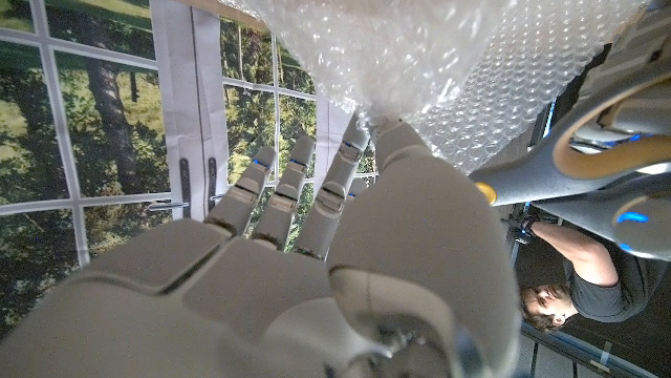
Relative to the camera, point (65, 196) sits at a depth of 34.0 centimeters.
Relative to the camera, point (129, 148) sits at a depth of 37.5 centimeters.
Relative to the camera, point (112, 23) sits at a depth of 33.9 centimeters.
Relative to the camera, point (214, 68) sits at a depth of 43.8 centimeters.
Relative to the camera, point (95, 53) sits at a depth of 33.3 centimeters.
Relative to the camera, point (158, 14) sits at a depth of 37.0 centimeters.
